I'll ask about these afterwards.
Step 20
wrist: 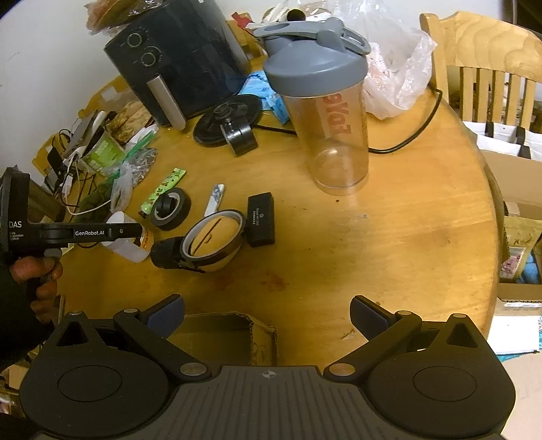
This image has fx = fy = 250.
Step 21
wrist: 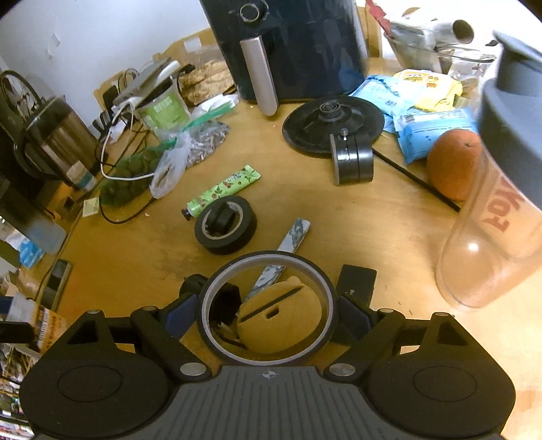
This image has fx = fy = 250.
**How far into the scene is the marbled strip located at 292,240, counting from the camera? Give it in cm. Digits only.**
25.4

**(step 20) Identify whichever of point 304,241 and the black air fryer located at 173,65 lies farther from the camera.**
black air fryer located at 173,65

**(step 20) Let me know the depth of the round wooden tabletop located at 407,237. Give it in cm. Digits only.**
24.8

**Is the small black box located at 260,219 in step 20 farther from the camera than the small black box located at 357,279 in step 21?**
yes

